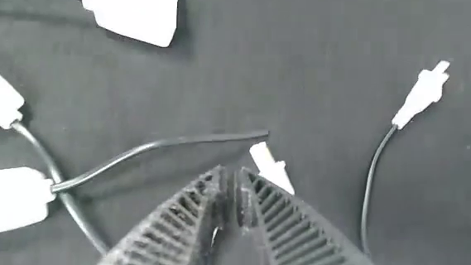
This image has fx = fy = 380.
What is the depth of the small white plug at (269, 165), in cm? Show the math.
Real size: about 3.6 cm
Endpoints: (251, 148), (293, 188)
Size in the image = sqrt((293 - 251)^2 + (188 - 148)^2) = 58 px
Distance = focal length * real size / size in the image = 380 * 3.6 / 58 = 23.6 cm
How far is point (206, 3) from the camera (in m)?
0.264
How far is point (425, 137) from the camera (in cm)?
24.4
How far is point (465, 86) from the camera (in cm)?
25.9
